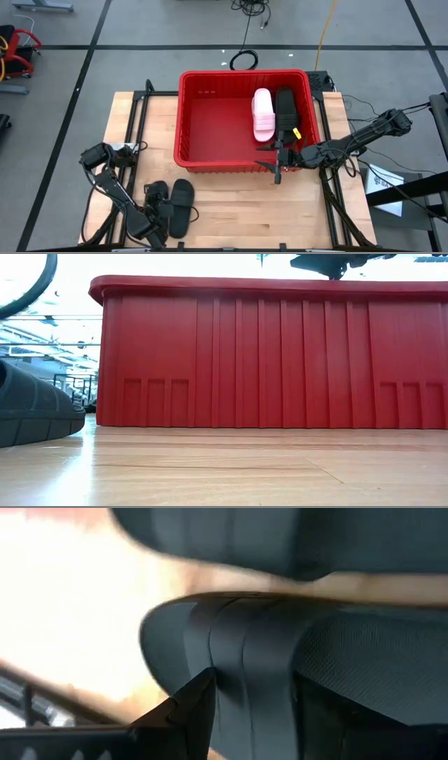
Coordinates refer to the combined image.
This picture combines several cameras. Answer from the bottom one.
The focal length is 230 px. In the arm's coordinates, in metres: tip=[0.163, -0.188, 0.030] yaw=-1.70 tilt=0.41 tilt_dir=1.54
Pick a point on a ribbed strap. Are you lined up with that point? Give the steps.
Ribbed strap: at (266, 662)
Spot straight below the gripper: (246, 675)
Offset right in the image ~ 0.011 m
Offset up in the image ~ 0.011 m
Image right, in the arm's axes = (cos(yaw), sin(yaw)) = (cos(-1.70), sin(-1.70)) = (-0.129, -0.992)
Image up, in the arm's axes = (-sin(yaw), cos(yaw)) = (0.992, -0.129)
Move = offset right * image right + offset up * image up = 0.011 * (-0.129, -0.992) + 0.011 * (0.992, -0.129) = (0.009, -0.012) m
Target = tip + move = (0.163, -0.188) + (0.009, -0.012) = (0.172, -0.200) m
Distance to move = sqrt(0.009**2 + (-0.012)**2) = 0.015 m
Lined up (within 0.02 m)? 0.015 < 0.02, so yes
